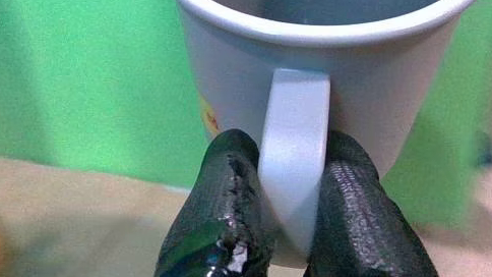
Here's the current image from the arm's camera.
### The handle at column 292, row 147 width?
I'd put it at 1.2cm.

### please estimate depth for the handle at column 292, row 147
The depth is 7.5cm.

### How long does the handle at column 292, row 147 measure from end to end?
Approximately 3.1cm.

